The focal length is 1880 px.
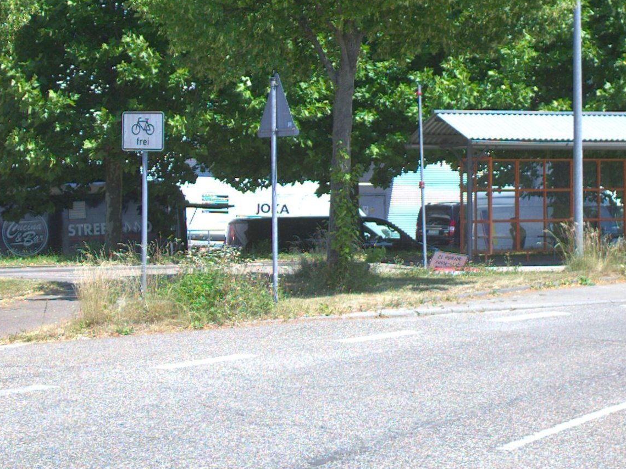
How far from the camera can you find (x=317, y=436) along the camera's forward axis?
482 inches

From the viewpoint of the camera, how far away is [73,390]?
1493cm

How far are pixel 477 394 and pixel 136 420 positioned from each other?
3108 millimetres

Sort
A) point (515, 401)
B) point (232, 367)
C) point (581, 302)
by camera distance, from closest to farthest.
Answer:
point (515, 401)
point (232, 367)
point (581, 302)

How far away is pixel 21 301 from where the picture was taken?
2597cm

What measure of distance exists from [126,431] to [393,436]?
1.77 m

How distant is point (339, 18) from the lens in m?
25.2

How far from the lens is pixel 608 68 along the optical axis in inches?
1456

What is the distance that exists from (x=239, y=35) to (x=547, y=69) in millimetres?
13654

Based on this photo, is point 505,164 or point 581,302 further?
point 505,164

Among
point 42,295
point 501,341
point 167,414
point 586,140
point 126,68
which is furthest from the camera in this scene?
point 126,68

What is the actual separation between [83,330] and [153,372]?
15.0 ft

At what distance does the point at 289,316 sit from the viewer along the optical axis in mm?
21196

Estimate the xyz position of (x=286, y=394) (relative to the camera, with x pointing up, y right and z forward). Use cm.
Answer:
(-125, -21, 1480)

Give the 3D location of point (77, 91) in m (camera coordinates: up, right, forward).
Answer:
(2.52, -4.17, 33.36)

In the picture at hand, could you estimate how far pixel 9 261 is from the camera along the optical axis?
109ft

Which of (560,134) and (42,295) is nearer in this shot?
(42,295)

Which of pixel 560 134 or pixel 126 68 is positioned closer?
pixel 560 134

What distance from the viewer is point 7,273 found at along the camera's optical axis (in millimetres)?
31314

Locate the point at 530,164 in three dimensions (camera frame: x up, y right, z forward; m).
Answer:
(1.30, 4.05, 35.17)

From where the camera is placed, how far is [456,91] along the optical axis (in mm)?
34529

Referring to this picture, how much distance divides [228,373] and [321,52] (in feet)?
38.6

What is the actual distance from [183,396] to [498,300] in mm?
10977
